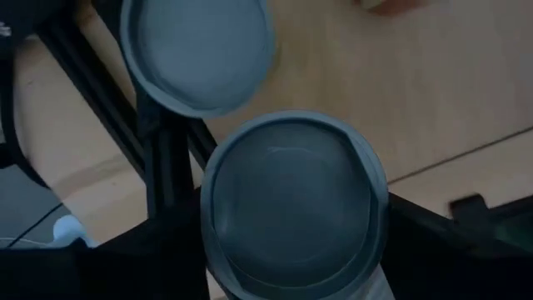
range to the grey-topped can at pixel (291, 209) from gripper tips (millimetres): 15
